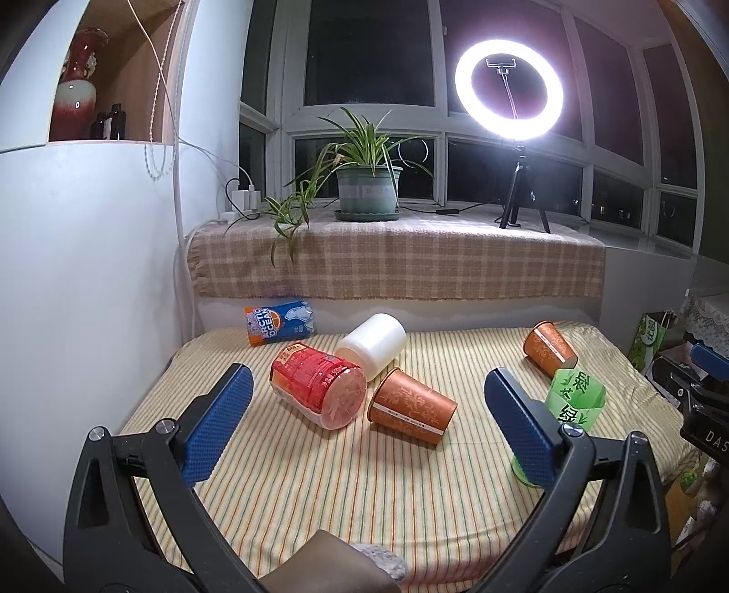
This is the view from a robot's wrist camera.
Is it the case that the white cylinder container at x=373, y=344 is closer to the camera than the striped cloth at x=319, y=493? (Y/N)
N.

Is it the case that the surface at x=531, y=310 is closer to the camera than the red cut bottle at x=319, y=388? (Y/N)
N.

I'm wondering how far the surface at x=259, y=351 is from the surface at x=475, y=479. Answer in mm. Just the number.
380

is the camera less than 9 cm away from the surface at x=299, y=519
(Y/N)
N.

